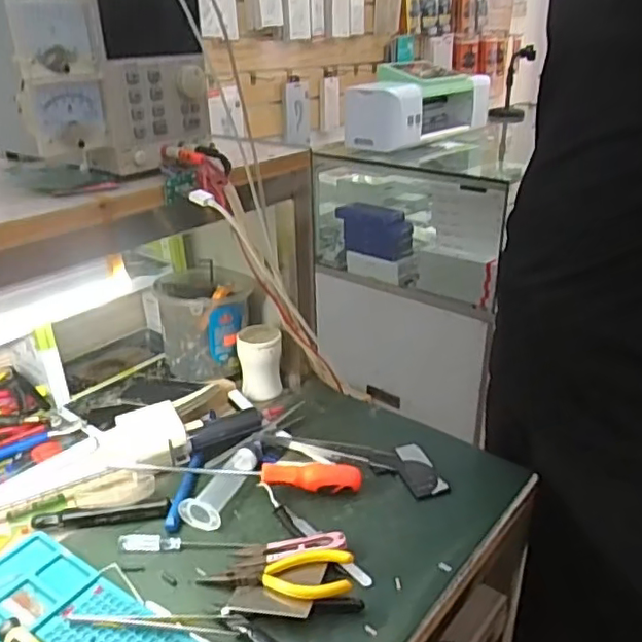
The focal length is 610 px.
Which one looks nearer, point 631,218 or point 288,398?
point 631,218

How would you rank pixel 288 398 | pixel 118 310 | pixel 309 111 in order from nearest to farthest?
pixel 288 398 → pixel 118 310 → pixel 309 111

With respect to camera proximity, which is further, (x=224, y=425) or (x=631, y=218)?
(x=224, y=425)

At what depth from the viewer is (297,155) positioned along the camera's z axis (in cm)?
66.0

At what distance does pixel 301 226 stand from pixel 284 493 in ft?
0.958

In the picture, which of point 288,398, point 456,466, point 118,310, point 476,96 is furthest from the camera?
point 476,96

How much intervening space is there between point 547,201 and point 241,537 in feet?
1.367

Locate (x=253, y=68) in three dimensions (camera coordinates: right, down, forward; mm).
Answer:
(-212, -794, 1912)

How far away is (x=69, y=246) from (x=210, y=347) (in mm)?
298

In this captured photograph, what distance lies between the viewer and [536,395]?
2.014ft

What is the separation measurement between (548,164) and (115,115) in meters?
0.383

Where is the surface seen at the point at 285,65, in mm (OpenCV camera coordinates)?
(-116, -836, 1989)

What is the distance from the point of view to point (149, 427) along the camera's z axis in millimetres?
650

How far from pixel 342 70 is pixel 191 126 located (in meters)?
1.755

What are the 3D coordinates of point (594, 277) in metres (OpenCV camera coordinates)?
(0.243, -0.039, 0.542)

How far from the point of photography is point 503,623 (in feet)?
2.269

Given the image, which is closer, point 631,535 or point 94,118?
point 94,118

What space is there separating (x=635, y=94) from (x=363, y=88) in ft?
3.183

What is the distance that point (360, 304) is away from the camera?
153.4 centimetres

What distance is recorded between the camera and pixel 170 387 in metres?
0.775

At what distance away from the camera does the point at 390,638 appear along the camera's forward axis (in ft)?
1.518

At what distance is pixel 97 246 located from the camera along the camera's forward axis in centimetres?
50.2

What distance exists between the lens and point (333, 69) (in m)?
2.146
